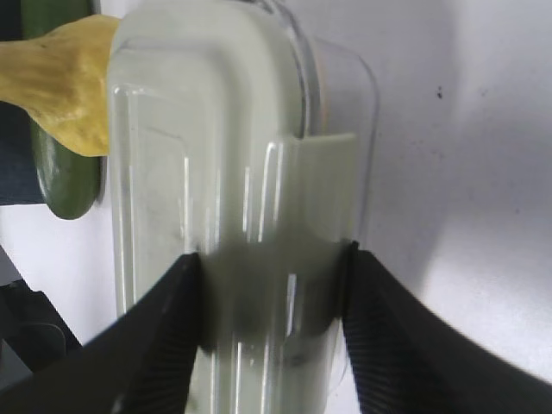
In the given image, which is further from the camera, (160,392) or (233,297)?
(233,297)

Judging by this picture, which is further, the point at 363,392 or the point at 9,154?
the point at 9,154

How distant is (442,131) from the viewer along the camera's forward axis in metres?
0.134

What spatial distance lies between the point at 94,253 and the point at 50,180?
86 millimetres

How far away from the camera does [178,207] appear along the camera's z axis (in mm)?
127

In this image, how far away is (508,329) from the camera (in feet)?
0.420

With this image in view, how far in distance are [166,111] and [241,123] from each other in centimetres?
3.3

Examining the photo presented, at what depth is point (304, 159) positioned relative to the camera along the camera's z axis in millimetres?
96

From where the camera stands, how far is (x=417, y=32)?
135 millimetres

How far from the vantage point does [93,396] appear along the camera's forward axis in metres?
0.058

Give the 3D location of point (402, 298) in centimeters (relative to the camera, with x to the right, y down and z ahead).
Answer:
(2.6, 2.3, 9.0)

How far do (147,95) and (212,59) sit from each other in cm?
3.4

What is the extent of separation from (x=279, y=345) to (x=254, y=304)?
0.51 inches

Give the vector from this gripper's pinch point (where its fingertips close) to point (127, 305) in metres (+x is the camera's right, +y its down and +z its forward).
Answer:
(-0.055, 0.017, 0.038)

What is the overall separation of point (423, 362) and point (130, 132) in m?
0.116

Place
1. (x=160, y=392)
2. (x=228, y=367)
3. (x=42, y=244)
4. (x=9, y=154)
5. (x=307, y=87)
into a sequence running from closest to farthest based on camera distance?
(x=160, y=392) < (x=307, y=87) < (x=228, y=367) < (x=9, y=154) < (x=42, y=244)

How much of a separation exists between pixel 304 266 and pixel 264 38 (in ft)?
0.182

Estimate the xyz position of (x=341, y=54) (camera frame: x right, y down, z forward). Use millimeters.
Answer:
(23, -49, 154)

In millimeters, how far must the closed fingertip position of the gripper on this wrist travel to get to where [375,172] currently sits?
58

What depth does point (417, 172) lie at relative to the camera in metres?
0.142

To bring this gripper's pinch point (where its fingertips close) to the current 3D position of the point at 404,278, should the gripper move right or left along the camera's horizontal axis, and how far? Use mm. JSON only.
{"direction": "right", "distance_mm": 46}

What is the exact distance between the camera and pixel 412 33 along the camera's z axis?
0.446 ft

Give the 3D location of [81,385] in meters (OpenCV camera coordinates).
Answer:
(-0.028, 0.028, 0.061)

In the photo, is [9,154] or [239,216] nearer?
[239,216]

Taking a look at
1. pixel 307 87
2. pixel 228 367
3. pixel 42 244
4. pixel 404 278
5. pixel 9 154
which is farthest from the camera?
pixel 42 244

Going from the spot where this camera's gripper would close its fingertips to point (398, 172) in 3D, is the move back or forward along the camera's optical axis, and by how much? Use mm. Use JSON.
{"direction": "forward", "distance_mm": 26}

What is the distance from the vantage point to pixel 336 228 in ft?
0.349
